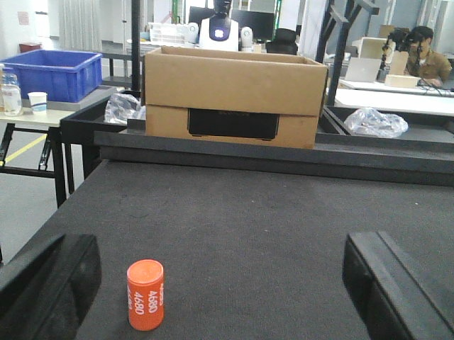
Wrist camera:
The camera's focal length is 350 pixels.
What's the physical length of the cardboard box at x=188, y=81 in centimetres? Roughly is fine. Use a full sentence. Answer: The longest side of the cardboard box at x=188, y=81 is approximately 45 cm.
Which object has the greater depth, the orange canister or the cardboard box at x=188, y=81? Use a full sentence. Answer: Between the cardboard box at x=188, y=81 and the orange canister, the one that lies farther from the camera is the cardboard box.
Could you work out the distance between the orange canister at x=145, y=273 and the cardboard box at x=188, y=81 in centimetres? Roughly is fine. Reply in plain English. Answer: Straight-line distance, the orange canister at x=145, y=273 to the cardboard box at x=188, y=81: 55 cm.
